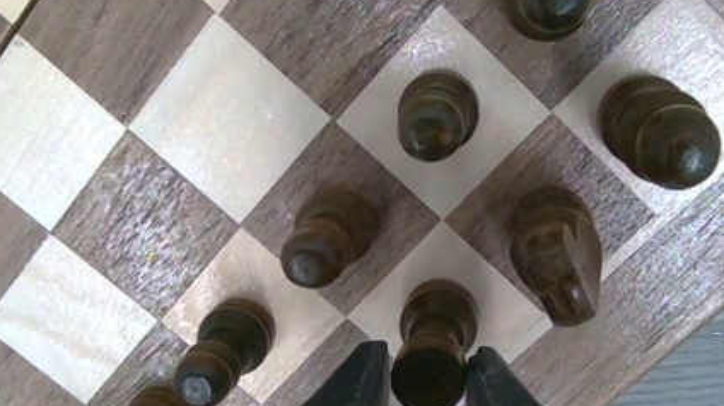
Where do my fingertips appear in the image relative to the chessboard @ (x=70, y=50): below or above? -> below
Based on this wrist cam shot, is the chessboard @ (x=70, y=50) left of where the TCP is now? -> yes
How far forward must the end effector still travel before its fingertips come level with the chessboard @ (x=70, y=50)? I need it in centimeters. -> 4.6
